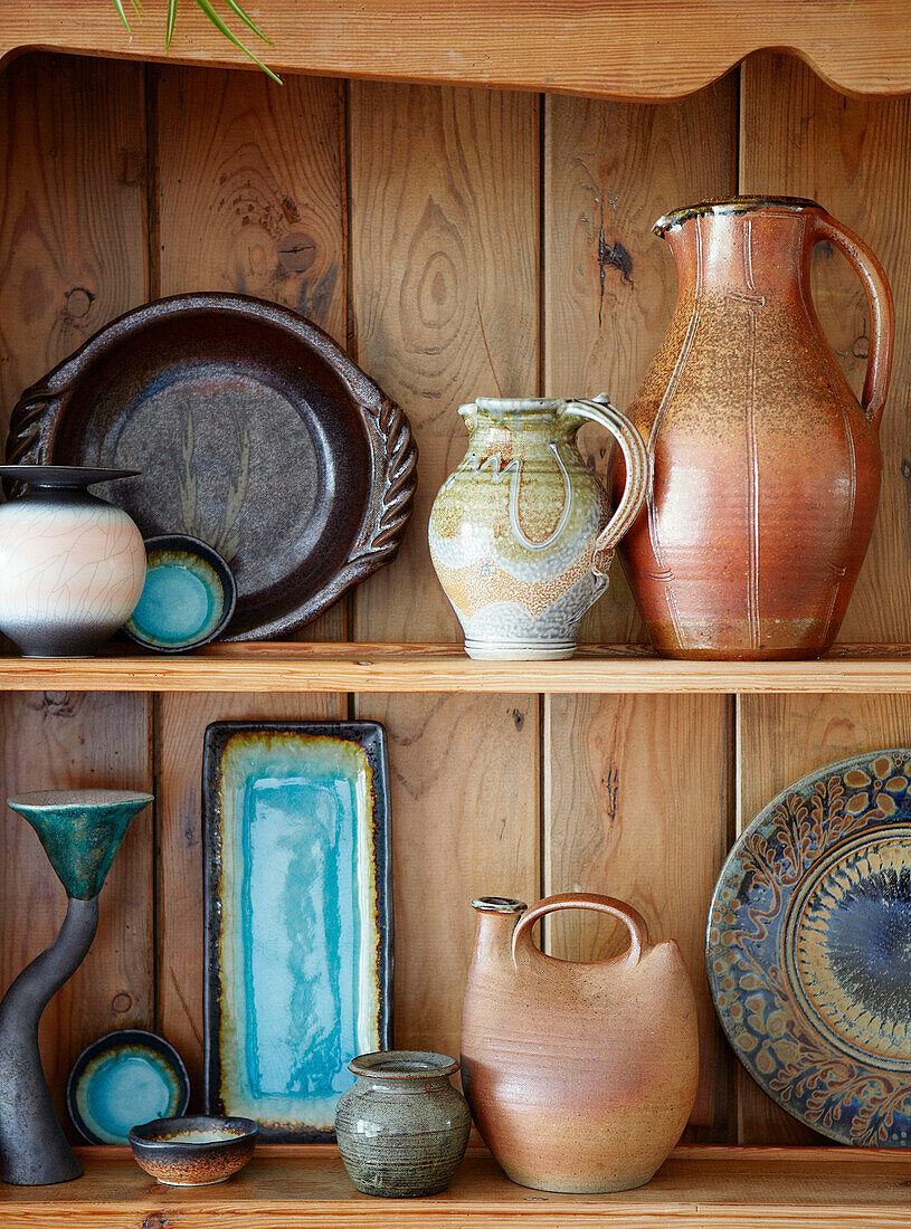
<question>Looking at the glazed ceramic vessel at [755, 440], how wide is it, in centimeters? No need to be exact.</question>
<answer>17 cm</answer>
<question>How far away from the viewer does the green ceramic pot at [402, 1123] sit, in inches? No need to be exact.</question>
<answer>50 in</answer>
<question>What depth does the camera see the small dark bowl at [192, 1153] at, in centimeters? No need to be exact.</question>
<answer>129 cm</answer>
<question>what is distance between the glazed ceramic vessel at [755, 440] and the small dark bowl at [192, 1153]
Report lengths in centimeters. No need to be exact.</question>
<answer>65 cm</answer>
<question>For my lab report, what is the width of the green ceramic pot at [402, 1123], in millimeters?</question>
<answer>96 mm</answer>
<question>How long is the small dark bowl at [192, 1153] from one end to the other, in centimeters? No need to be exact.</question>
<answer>9 cm</answer>
